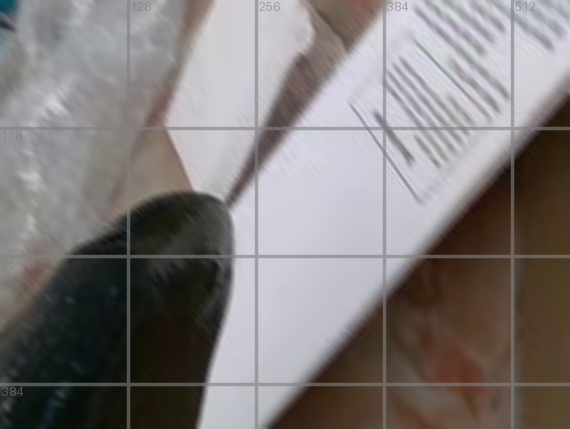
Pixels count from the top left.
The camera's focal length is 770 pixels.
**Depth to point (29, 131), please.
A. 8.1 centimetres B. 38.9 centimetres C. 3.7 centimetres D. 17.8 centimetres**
B

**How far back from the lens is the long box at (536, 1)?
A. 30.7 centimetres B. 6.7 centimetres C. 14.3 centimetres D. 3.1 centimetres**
C

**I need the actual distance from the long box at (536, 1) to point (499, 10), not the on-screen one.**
1.0 centimetres.

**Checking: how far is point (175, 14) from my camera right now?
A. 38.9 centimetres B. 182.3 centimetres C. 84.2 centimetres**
A

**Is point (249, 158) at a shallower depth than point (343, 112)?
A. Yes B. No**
B

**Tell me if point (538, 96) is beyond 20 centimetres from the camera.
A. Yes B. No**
B

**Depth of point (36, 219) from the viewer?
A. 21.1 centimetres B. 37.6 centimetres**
B

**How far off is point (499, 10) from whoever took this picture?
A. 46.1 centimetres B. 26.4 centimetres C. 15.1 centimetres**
C

